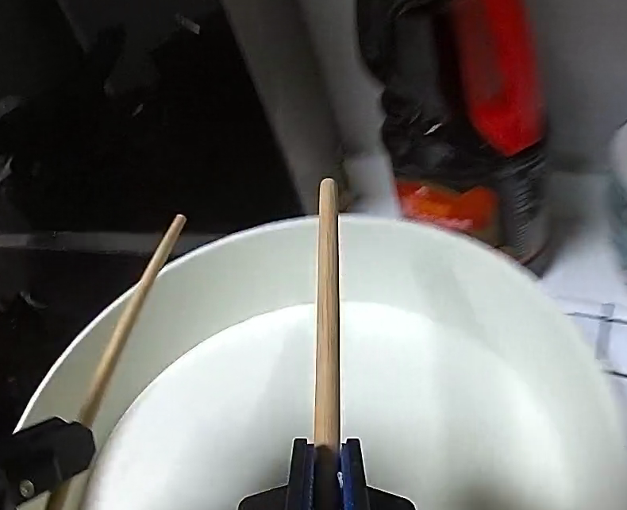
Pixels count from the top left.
camera distance difference the surface at [413, 105] vs the surface at [441, 16] ... 0.04 m
the surface at [441, 16] to the surface at [98, 14] dist ... 0.24 m
deeper object, the surface at [79, 165] vs the surface at [98, 14] ... the surface at [79, 165]
